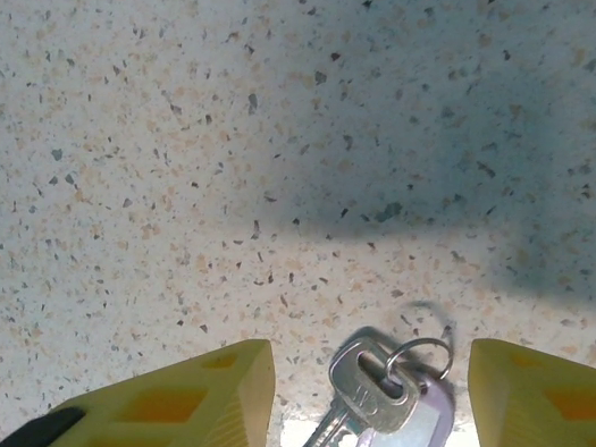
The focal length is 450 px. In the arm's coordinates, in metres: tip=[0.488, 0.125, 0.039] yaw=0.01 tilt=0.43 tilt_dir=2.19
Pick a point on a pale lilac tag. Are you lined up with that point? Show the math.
Pale lilac tag: at (410, 431)
Spot straight below the gripper: (394, 317)
Error right in the image ≈ 0.004 m
Error up in the image ≈ -0.033 m
Image right, in the arm's axes = (cos(yaw), sin(yaw)) = (cos(0.01), sin(0.01)) = (1.000, 0.010)
Image up, in the arm's axes = (-sin(yaw), cos(yaw)) = (-0.010, 1.000)
Move = error right × image right + error up × image up = 0.004 × (1.000, 0.010) + (-0.033) × (-0.010, 1.000) = (0.004, -0.033) m
New position = tip + move = (0.488, 0.125) + (0.004, -0.033) = (0.492, 0.092) m
Distance to move = √(0.004² + (-0.033)²) = 0.033 m
Lined up (within 0.02 m)? 0.033 ≥ 0.02, so no
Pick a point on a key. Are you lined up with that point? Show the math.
Key: at (363, 387)
Spot straight below the gripper: (394, 317)
Error right in the image ≈ -0.009 m
Error up in the image ≈ -0.022 m
Image right, in the arm's axes = (cos(yaw), sin(yaw)) = (cos(0.01), sin(0.01)) = (1.000, 0.010)
Image up, in the arm's axes = (-sin(yaw), cos(yaw)) = (-0.010, 1.000)
Move = error right × image right + error up × image up = -0.009 × (1.000, 0.010) + (-0.022) × (-0.010, 1.000) = (-0.009, -0.022) m
New position = tip + move = (0.488, 0.125) + (-0.009, -0.022) = (0.479, 0.103) m
Distance to move = √((-0.009)² + (-0.022)²) = 0.024 m
Lined up (within 0.02 m)? 0.024 ≥ 0.02, so no
